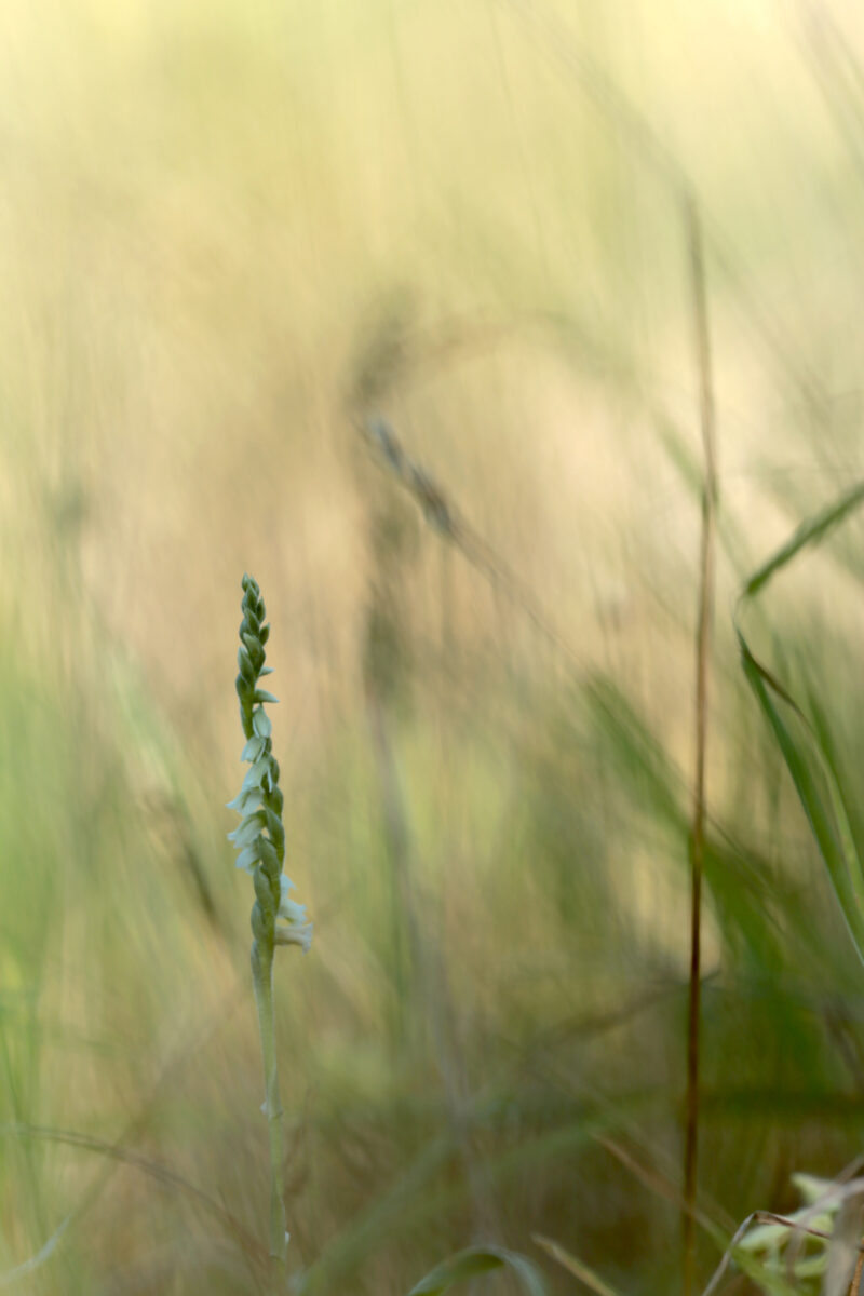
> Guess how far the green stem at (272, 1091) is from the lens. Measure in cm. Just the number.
26.4
